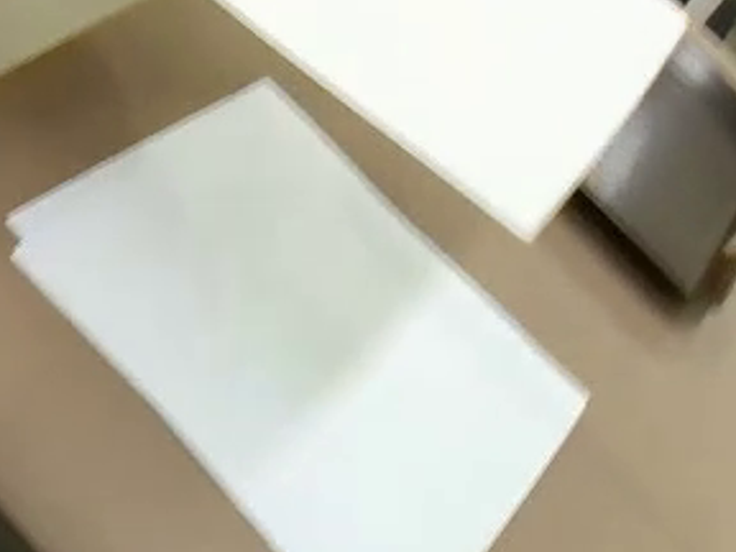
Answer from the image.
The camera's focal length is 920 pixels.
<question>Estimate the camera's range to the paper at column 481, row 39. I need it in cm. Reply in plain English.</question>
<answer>From where the picture was taken, the paper at column 481, row 39 is about 35.8 centimetres away.</answer>
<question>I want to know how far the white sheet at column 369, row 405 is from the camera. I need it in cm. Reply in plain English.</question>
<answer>The white sheet at column 369, row 405 appears at a camera distance of 51.6 centimetres.</answer>
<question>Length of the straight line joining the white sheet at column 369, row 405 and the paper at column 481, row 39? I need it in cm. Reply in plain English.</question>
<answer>The distance of the white sheet at column 369, row 405 from the paper at column 481, row 39 is about 22.3 centimetres.</answer>
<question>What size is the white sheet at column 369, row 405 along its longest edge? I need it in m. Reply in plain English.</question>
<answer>Lengthwise, the white sheet at column 369, row 405 comes in at around 0.311 metres.</answer>
